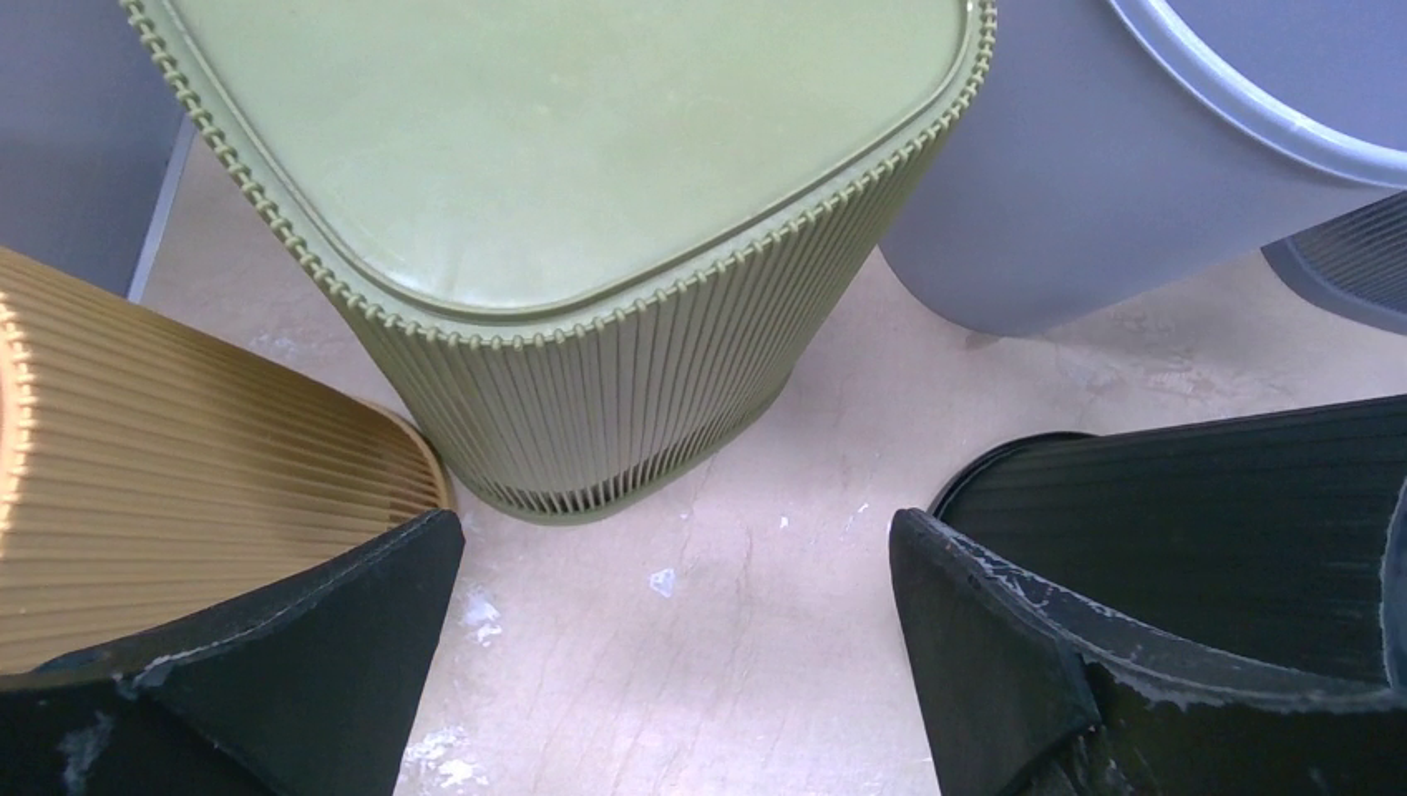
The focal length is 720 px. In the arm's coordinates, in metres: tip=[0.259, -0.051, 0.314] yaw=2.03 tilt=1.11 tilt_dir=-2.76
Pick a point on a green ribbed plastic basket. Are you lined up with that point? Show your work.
Green ribbed plastic basket: pixel (578, 189)
Where the gripper would land, going straight down: (620, 569)
Gap right in the image ≈ -0.024 m
Gap up in the image ≈ 0.075 m
Image right, in the arm's axes = (cos(yaw), sin(yaw)) = (cos(2.03), sin(2.03)) = (-0.443, 0.896)
Image up, in the arm's axes = (-sin(yaw), cos(yaw)) = (-0.896, -0.443)
Move = gap right × image right + gap up × image up = -0.024 × (-0.443, 0.896) + 0.075 × (-0.896, -0.443) = (-0.057, -0.055) m
Target = tip + move = (0.259, -0.051) + (-0.057, -0.055) = (0.202, -0.106) m
Distance to move = √((-0.057)² + (-0.055)²) = 0.079 m
Lined up (within 0.02 m)? 0.079 ≥ 0.02, so no
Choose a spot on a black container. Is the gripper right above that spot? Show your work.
Black container: pixel (1077, 554)
Where the gripper would land, going straight down: (620, 569)
Gap right in the image ≈ 0.215 m
Gap up in the image ≈ 0.004 m
Image right, in the arm's axes = (cos(yaw), sin(yaw)) = (cos(2.03), sin(2.03)) = (-0.443, 0.896)
Image up, in the arm's axes = (-sin(yaw), cos(yaw)) = (-0.896, -0.443)
Move = gap right × image right + gap up × image up = 0.215 × (-0.443, 0.896) + 0.004 × (-0.896, -0.443) = (-0.099, 0.191) m
Target = tip + move = (0.259, -0.051) + (-0.099, 0.191) = (0.160, 0.140) m
Distance to move = √((-0.099)² + 0.191²) = 0.215 m
Lined up (within 0.02 m)? 0.215 ≥ 0.02, so no
